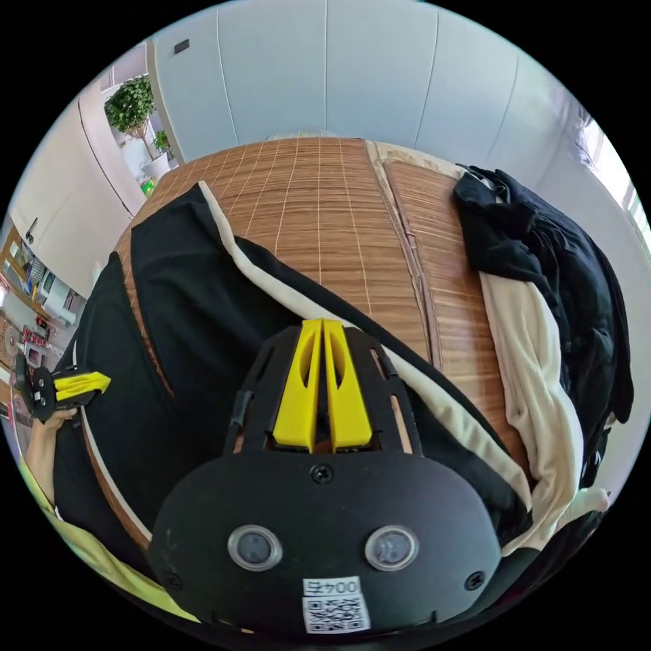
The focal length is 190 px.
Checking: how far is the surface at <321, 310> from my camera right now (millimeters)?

It's 215 millimeters away.

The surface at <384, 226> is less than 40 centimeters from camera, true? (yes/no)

Yes

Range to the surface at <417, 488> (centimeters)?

Around 3.9 centimeters.

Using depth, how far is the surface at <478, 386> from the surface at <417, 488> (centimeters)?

The distance is about 24.2 centimeters.

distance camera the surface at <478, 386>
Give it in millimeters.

Maybe 201 millimeters.

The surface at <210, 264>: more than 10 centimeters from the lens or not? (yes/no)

Yes

